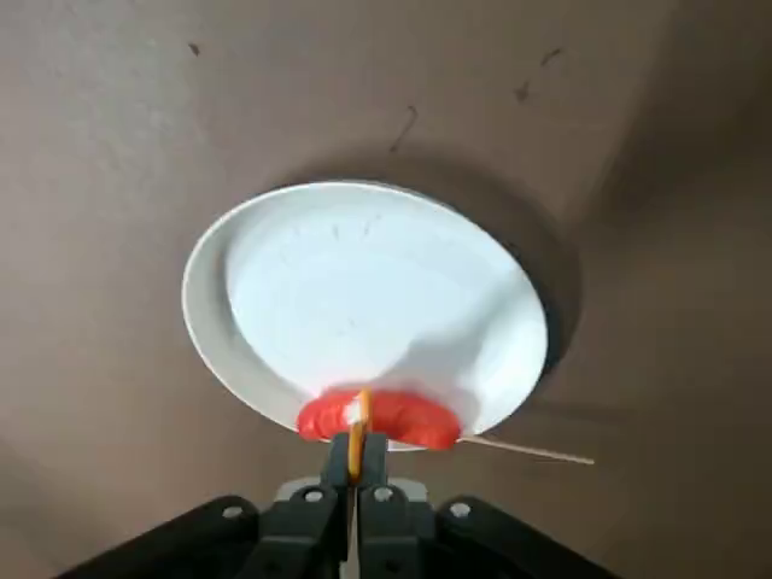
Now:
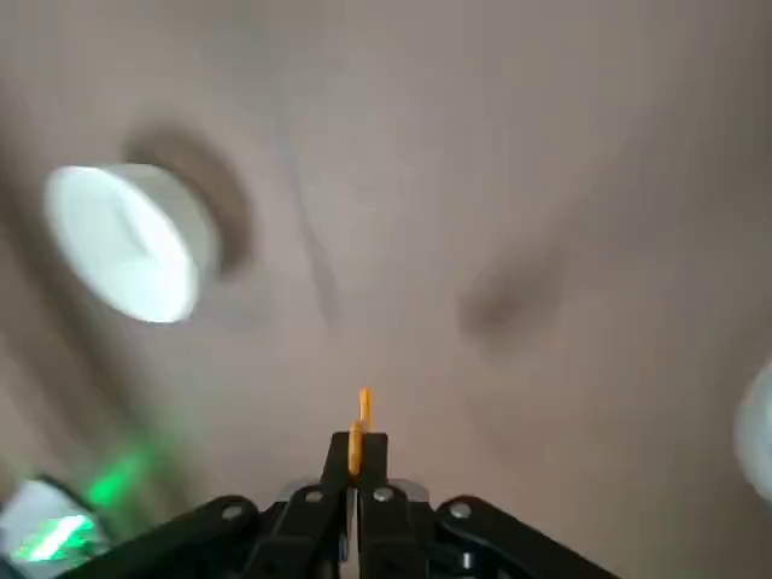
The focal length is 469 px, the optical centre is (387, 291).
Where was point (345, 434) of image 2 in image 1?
on the gripper
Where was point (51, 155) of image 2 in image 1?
out of view
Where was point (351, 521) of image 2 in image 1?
on the gripper
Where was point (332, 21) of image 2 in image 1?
out of view
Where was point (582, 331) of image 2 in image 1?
[58, 255]
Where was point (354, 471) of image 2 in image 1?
on the gripper
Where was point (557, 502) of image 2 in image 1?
[132, 426]
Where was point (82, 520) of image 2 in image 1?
out of view
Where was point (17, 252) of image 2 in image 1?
out of view
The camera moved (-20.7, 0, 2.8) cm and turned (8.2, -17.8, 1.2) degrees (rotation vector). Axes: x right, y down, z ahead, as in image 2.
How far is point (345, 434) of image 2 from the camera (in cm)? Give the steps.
In image 1: it moves with the camera, so can't triangulate
Depth ≈ 14.8 cm
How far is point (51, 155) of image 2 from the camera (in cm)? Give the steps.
In image 1: out of view, so can't triangulate
Depth ≈ 36.3 cm
